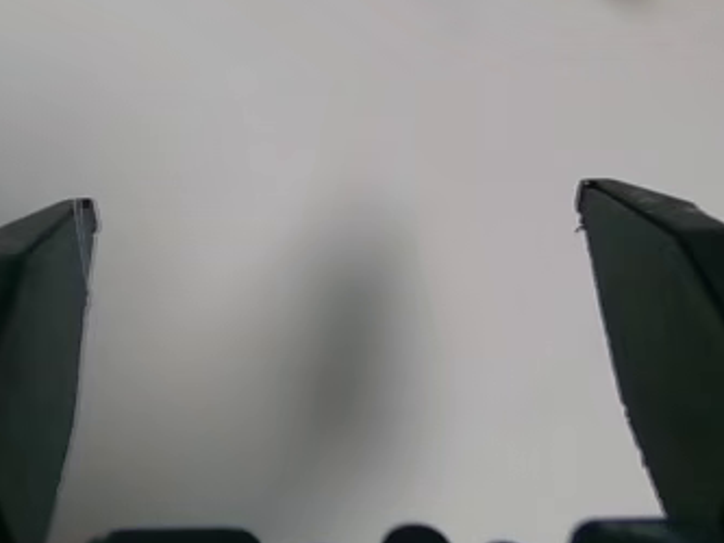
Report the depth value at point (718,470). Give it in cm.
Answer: 9.2cm
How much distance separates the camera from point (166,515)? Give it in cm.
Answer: 15.7cm
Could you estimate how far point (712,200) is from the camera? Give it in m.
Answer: 0.221m
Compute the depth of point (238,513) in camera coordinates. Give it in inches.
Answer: 6.4in
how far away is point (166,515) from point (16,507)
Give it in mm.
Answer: 71mm
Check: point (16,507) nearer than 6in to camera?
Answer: yes
